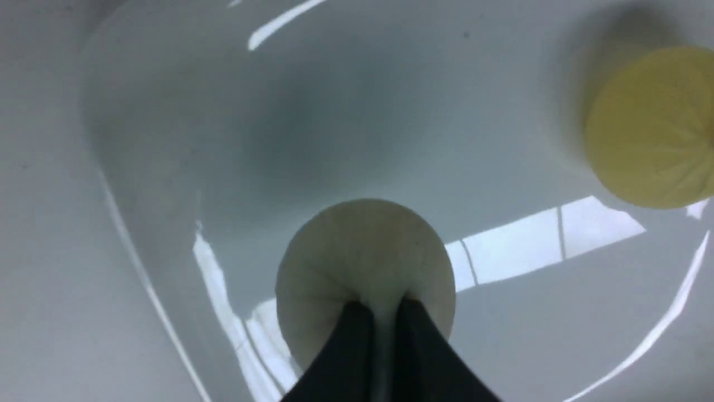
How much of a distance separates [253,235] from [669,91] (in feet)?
0.468

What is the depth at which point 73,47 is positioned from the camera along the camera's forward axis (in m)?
0.156

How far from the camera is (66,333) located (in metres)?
0.184

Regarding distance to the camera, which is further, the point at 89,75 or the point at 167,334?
the point at 167,334

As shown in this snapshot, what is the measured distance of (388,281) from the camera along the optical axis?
112 mm

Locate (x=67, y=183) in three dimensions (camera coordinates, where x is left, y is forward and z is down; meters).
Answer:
(0.097, 0.168, -0.008)

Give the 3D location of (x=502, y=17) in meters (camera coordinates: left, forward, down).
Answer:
(-0.048, 0.171, -0.064)

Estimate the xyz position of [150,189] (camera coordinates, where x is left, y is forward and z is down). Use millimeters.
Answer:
(71, 172, -6)

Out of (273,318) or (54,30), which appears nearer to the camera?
(54,30)

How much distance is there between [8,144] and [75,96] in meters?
0.027

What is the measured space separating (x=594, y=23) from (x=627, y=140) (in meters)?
0.046

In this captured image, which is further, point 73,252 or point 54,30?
point 73,252

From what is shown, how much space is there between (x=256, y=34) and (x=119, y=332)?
0.388ft

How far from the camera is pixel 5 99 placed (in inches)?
6.20

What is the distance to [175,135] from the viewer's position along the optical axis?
0.166m

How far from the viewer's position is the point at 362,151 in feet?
0.584

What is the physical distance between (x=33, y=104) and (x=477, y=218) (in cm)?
15.6

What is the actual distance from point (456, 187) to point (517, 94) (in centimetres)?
3.9

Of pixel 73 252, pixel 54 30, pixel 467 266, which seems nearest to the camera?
pixel 54 30

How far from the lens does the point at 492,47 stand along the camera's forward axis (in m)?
0.174

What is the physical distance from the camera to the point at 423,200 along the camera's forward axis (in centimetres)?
18.8

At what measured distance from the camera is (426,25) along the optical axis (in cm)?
16.8

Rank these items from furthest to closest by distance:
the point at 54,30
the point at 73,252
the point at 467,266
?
the point at 467,266 > the point at 73,252 > the point at 54,30
